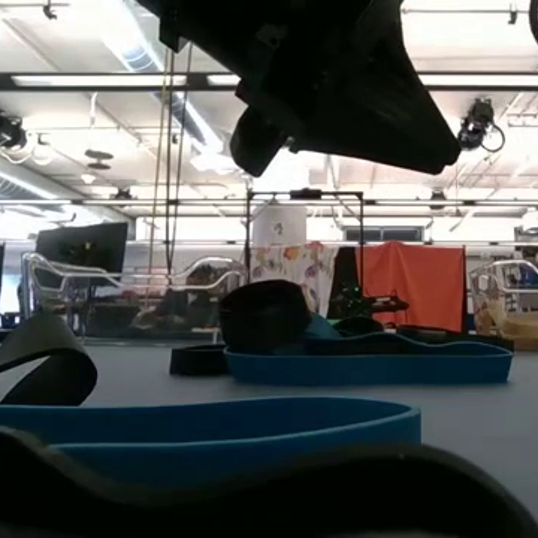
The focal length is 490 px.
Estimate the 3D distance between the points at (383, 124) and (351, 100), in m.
0.02
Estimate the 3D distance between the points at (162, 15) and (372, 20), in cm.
9.3
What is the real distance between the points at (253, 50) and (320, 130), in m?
0.05
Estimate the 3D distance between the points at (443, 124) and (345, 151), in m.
0.05
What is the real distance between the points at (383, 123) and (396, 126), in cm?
0.6
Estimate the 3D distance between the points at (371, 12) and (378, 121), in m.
0.04
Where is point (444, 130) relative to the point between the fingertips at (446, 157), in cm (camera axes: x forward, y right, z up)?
-1.3, -0.4, 1.0
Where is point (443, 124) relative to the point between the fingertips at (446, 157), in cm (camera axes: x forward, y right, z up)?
-1.4, -0.4, 1.3
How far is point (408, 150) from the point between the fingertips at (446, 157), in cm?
1.9
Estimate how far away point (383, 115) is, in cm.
21.2
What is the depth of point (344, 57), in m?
0.20
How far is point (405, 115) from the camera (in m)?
0.22
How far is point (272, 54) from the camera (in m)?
0.20
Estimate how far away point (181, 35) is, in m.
0.22
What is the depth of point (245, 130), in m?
0.27
